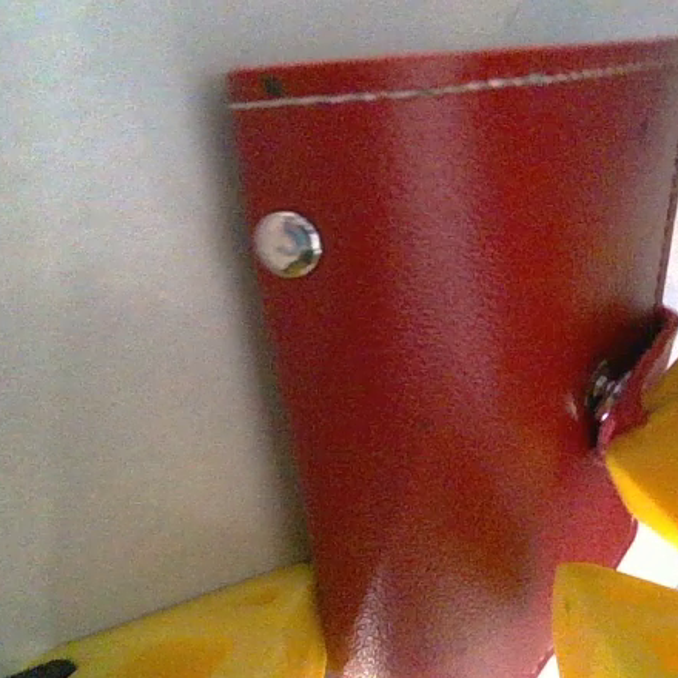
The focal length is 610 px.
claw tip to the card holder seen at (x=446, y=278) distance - 5 centimetres.
